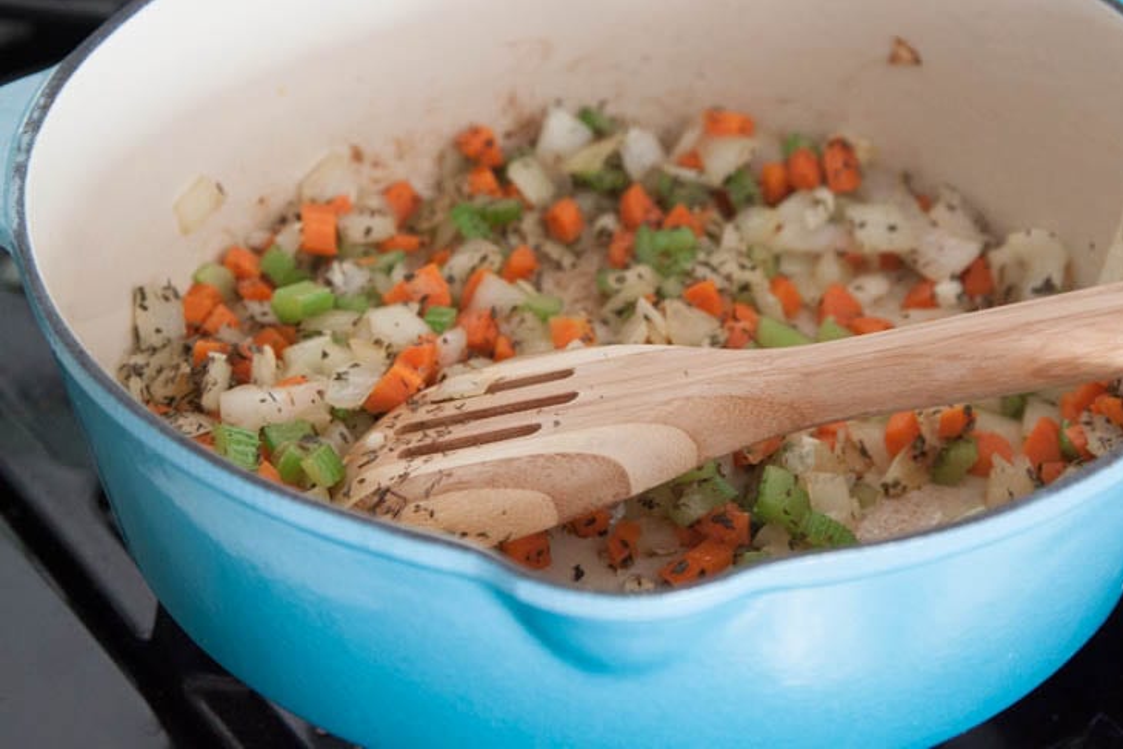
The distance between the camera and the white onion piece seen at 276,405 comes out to 0.455 meters.
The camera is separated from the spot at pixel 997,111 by 0.507 meters.
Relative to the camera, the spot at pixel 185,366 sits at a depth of 0.470 meters.
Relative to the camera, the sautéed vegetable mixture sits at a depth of 0.503 meters.
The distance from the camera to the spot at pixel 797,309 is 0.508 meters.
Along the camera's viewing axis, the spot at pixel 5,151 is 0.413 meters out.
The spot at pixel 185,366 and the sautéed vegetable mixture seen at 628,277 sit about 0.097 meters from each other.
